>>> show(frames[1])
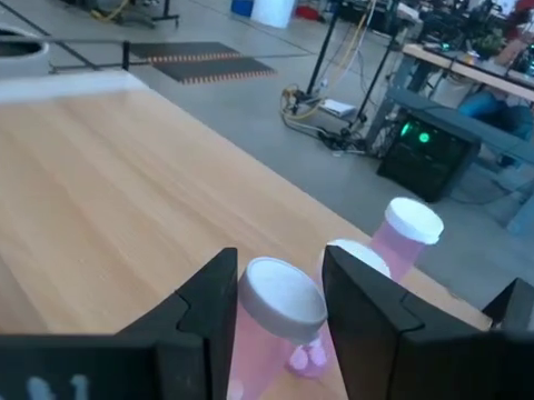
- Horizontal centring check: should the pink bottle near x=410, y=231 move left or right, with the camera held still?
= left
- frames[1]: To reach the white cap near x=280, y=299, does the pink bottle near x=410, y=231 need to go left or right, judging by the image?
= left
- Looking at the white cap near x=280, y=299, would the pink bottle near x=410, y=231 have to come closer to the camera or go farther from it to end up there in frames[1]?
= closer
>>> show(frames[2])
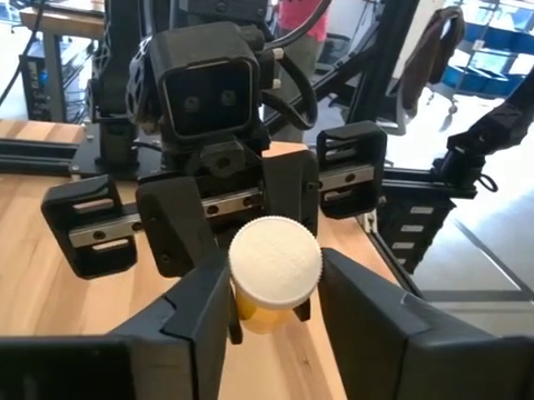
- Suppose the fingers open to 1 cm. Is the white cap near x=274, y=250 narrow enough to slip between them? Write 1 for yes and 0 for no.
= 0
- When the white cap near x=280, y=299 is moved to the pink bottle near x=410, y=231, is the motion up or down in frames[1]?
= up
